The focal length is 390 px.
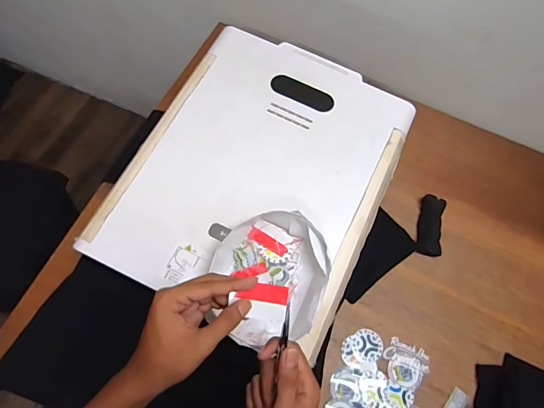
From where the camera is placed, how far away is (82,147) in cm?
179.0

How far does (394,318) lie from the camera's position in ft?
2.492

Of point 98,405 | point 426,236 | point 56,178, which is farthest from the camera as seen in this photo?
point 56,178

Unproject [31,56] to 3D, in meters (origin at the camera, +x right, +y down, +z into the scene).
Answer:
(-1.165, -0.716, 1.887)

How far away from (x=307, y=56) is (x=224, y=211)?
0.362 meters

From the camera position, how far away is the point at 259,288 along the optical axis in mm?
411

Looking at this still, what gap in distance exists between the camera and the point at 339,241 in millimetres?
618

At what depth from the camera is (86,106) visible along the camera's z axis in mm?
1812

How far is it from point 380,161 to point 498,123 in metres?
0.495

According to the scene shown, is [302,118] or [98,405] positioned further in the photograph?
[302,118]

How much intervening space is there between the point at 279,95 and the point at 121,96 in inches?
58.87

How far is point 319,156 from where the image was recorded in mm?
670

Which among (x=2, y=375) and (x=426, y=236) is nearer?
(x=2, y=375)

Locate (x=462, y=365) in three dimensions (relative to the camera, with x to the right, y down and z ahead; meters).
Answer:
(0.356, 0.301, 0.729)

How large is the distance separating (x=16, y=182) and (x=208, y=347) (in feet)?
3.170

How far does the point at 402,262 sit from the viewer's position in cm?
79.5

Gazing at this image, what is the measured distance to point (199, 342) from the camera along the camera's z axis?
0.373 metres

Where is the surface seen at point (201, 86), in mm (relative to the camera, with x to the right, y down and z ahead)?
(-130, -215, 712)

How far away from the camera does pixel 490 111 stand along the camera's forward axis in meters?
0.970

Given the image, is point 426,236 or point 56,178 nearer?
point 426,236

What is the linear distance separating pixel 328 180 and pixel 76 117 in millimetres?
1554

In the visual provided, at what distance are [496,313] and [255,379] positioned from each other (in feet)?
1.864

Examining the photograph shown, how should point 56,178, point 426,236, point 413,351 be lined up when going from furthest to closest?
point 56,178 > point 426,236 > point 413,351
